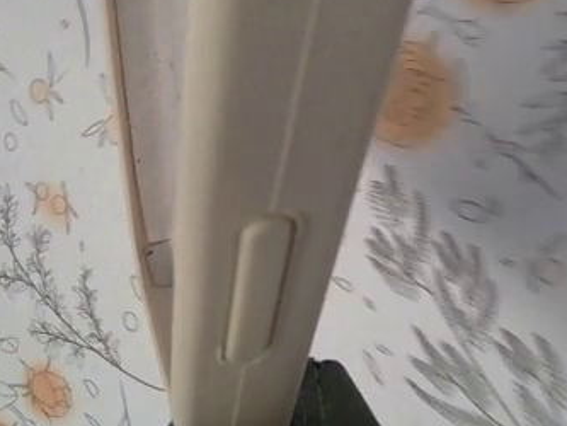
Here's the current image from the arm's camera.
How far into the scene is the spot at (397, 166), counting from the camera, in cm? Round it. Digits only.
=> 19
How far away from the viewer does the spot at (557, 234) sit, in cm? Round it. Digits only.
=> 18
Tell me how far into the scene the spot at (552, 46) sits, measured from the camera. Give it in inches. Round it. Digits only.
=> 7
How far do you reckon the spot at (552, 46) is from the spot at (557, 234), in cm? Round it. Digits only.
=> 4
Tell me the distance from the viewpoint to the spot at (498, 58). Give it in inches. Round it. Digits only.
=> 7
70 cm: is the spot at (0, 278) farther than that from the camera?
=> no
